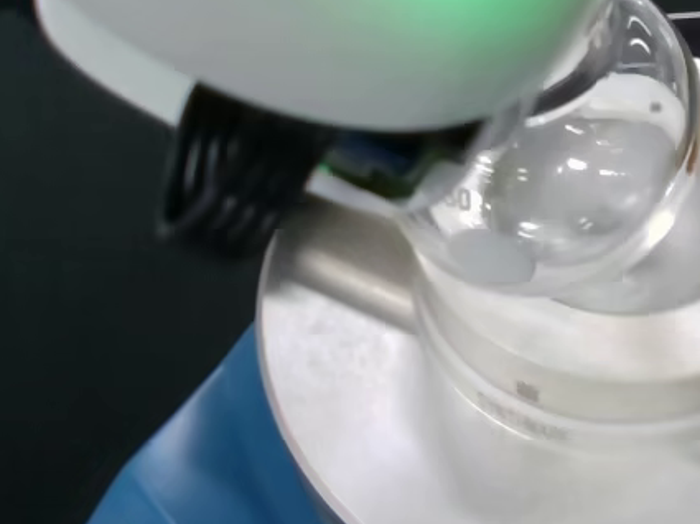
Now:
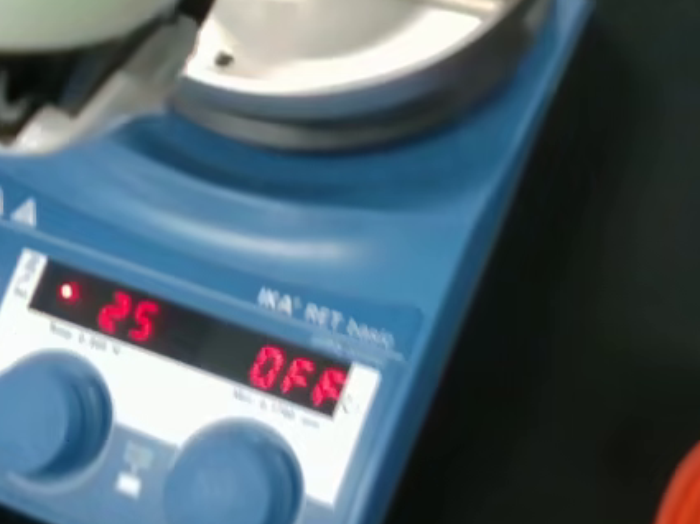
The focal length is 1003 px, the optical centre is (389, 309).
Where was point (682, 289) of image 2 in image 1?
out of view
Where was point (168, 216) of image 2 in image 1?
out of view
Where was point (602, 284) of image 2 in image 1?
out of view
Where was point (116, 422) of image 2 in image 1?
out of view
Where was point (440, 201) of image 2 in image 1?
out of view
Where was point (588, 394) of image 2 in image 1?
out of view
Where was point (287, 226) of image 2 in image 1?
out of view
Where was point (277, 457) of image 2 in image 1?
out of view
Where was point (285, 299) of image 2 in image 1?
out of view
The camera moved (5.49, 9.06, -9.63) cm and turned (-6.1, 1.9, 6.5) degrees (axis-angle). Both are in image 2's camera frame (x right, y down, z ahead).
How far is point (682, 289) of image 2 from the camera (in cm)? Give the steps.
Same point in image 1: out of view, so can't triangulate
Estimated depth ≈ 33.2 cm
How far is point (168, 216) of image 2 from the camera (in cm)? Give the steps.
Same point in image 1: out of view, so can't triangulate
Estimated depth ≈ 29.8 cm
